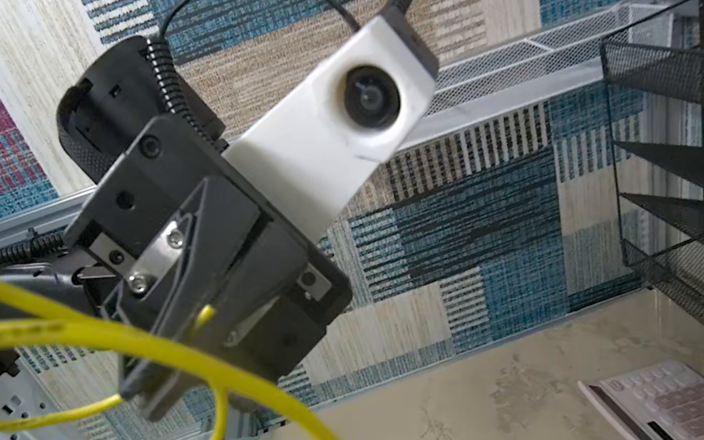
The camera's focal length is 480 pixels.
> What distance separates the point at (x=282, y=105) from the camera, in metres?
Approx. 0.182 m
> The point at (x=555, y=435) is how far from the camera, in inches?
Approx. 22.3 in
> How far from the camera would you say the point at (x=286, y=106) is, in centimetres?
Approx. 18.1 cm
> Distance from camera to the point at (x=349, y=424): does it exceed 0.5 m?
Yep
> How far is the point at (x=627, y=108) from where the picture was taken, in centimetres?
Approx. 72.4 cm
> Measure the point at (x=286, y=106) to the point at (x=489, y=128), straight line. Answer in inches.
Approx. 22.7 in
